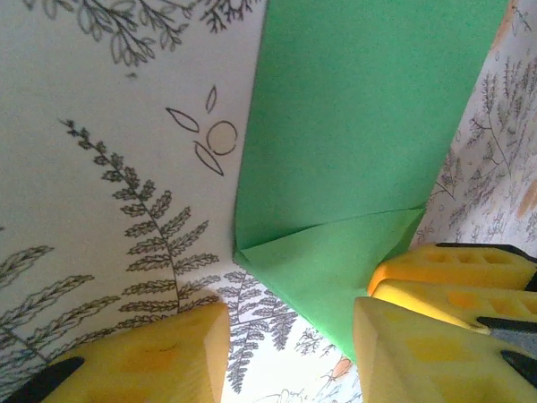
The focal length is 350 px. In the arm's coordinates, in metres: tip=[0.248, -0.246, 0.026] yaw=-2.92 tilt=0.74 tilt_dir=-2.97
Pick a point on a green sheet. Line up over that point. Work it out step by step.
Green sheet: at (371, 57)
Going straight down, the gripper lands at: (264, 294)
Offset right in the picture ≈ 0.039 m
Offset up in the picture ≈ 0.061 m
Picture right, in the arm's axes = (cos(yaw), sin(yaw)) = (cos(-2.92), sin(-2.92)) = (-0.976, -0.220)
Picture up, in the arm's axes = (-sin(yaw), cos(yaw)) = (0.220, -0.976)
Move = offset right × picture right + offset up × picture up = 0.039 × (-0.976, -0.220) + 0.061 × (0.220, -0.976) = (-0.025, -0.068) m
Goal = tip + move = (0.248, -0.246) + (-0.025, -0.068) = (0.223, -0.314) m
Distance to move = √((-0.025)² + (-0.068)²) = 0.072 m
Already lined up (within 0.02 m)? 0.072 ≥ 0.02, so no
